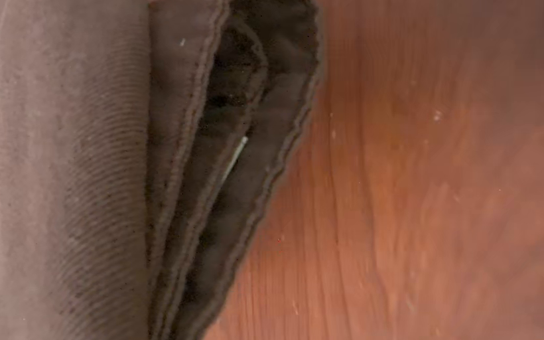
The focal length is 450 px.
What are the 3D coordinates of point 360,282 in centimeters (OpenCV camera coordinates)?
(3.0, 4.0, 19.3)

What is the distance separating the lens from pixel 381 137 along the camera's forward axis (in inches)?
7.45

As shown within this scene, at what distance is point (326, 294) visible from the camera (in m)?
0.200

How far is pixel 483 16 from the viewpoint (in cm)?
17.4

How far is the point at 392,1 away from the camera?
7.39 inches

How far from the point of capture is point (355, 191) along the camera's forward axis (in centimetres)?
19.4

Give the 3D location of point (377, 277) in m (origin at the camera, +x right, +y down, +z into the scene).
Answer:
(0.035, 0.038, 0.190)

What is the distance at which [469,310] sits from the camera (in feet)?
0.577

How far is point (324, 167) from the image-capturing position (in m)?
0.200

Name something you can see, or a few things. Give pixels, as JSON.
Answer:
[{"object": "layered hems", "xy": [247, 129]}]

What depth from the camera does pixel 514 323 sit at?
17.0 centimetres

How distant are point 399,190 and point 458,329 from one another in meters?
0.045

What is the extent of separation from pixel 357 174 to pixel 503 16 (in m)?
0.063

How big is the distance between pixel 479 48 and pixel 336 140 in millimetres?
52
